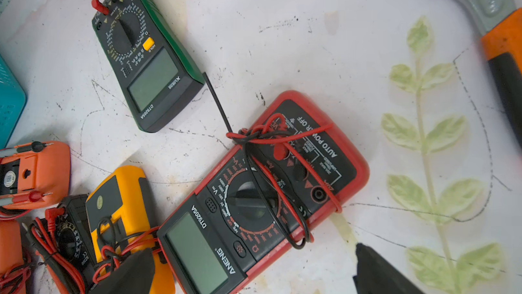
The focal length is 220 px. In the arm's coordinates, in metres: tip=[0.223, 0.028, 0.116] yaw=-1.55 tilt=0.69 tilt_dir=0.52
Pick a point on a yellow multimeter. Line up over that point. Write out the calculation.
Yellow multimeter: pixel (121, 200)
Where the gripper would land: (286, 223)
Offset right in the image: about -0.170 m
Offset up in the image: about 0.006 m
Image right, in the arm's axes = (cos(yaw), sin(yaw)) = (cos(-1.55), sin(-1.55)) = (0.021, -1.000)
Image up, in the arm's axes = (-sin(yaw), cos(yaw)) = (1.000, 0.021)
Move = offset right * image right + offset up * image up = -0.170 * (0.021, -1.000) + 0.006 * (1.000, 0.021) = (0.002, 0.170) m
New position = tip + move = (0.223, 0.028) + (0.002, 0.170) = (0.225, 0.198) m
Distance to move = sqrt(0.002^2 + 0.170^2) = 0.170 m
Already lined up (within 0.02 m)? 0.170 >= 0.02, so no
